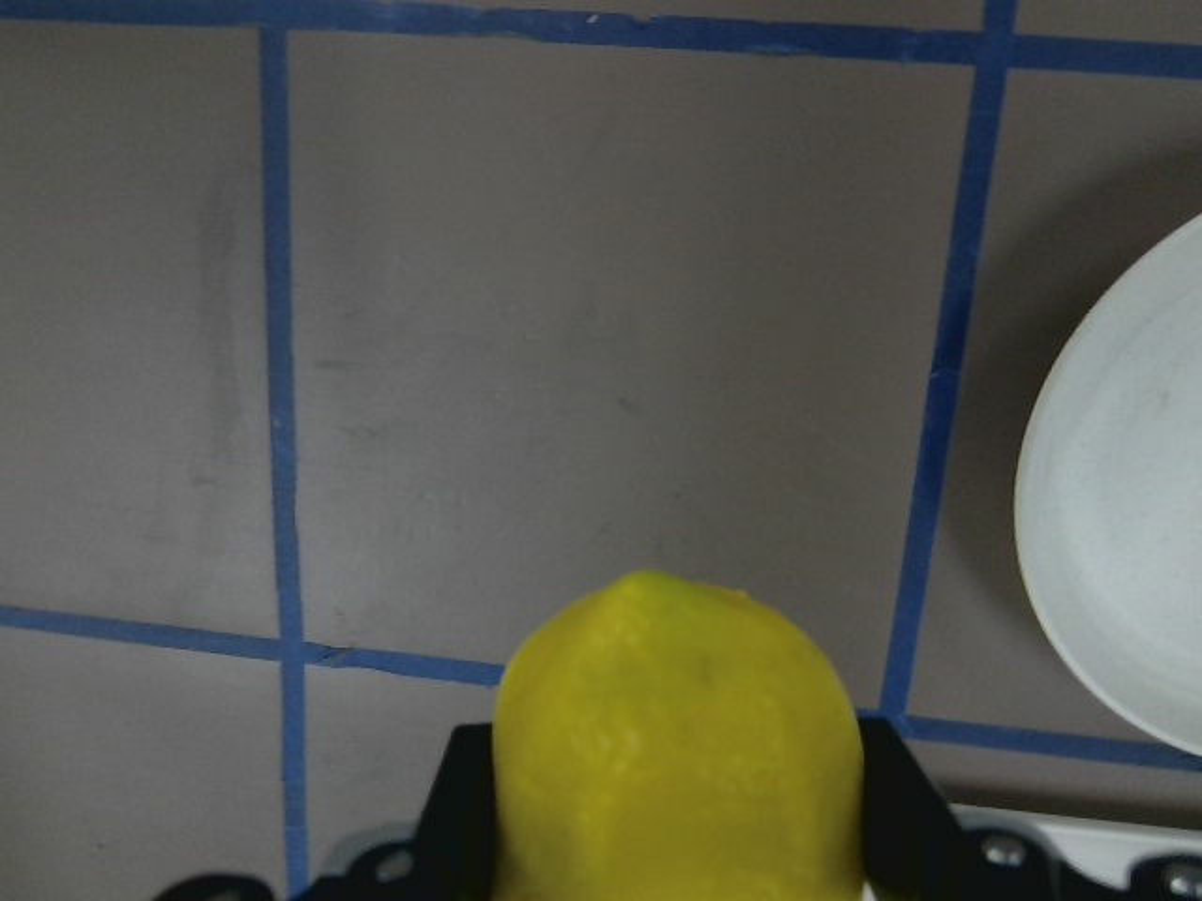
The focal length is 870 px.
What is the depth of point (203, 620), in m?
0.357
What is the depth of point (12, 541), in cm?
35.9
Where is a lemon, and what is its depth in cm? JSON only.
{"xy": [678, 755], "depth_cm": 12.5}
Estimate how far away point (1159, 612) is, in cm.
30.6
